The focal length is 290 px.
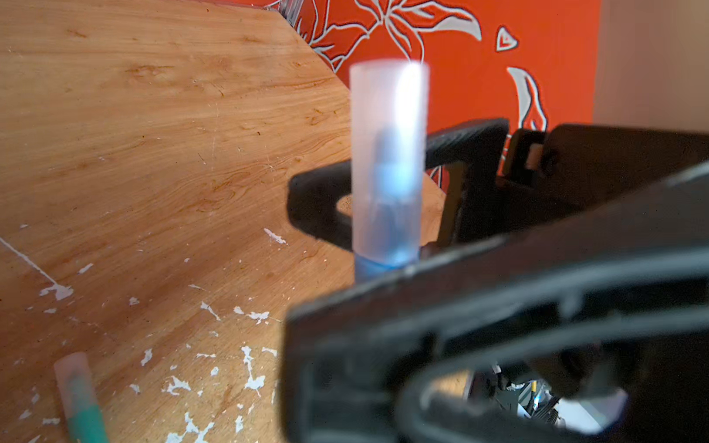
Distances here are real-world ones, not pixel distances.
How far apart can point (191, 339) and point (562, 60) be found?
661 mm

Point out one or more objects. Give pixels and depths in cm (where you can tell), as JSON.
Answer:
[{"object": "tabletop", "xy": [134, 149], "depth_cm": 32.6}, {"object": "blue pen", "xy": [373, 269]}]

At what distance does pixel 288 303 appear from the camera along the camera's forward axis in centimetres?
31.6

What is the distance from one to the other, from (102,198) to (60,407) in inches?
6.25

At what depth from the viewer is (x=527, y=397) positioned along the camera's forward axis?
0.400 m

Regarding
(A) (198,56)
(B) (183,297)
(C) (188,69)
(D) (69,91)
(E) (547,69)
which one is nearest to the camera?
(B) (183,297)

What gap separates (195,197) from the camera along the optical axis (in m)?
0.329

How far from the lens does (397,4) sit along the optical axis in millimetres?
606

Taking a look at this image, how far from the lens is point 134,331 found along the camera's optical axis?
0.243m

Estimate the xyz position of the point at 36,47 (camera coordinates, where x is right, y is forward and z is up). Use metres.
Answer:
(-0.335, 0.335, 0.173)

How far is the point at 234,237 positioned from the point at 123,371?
5.40 inches

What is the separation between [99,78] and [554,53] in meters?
0.669

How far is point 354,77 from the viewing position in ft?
0.242

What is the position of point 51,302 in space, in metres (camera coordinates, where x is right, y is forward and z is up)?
(-0.218, 0.229, -0.055)

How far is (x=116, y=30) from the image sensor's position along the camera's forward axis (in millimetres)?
405

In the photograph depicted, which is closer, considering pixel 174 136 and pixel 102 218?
pixel 102 218

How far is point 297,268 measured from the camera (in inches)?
13.56

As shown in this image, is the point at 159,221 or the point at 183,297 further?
the point at 159,221
